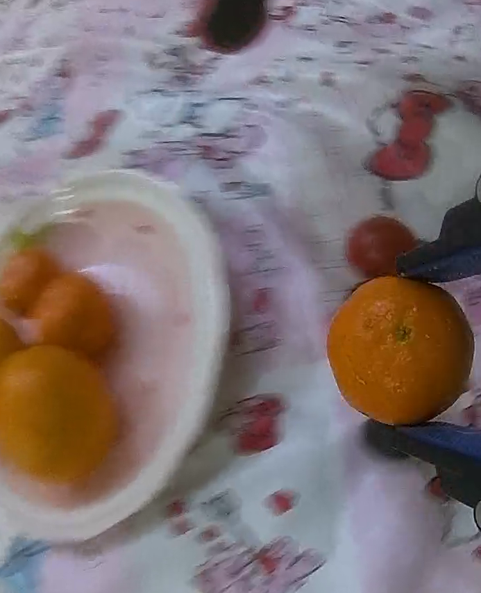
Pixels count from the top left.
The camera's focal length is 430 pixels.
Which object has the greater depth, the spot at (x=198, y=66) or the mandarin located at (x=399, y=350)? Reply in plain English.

The spot at (x=198, y=66), by depth.

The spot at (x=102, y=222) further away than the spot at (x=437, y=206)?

Yes.

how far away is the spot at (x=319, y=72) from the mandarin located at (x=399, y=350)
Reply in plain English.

~0.196 m

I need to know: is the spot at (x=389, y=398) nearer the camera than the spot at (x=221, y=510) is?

Yes.

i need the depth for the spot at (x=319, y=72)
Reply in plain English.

The spot at (x=319, y=72) sits about 0.230 m away.

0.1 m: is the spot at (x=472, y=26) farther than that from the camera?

Yes.

